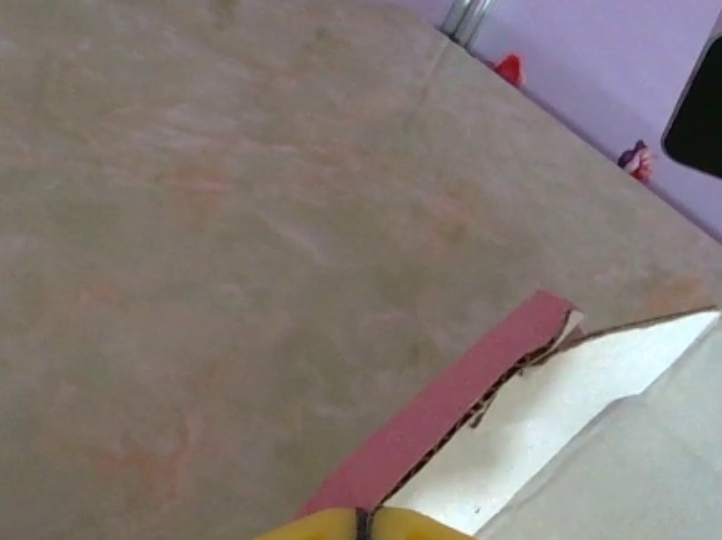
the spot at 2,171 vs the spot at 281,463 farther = spot at 2,171
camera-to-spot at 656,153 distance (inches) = 27.5
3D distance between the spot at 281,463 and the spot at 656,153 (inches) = 23.6
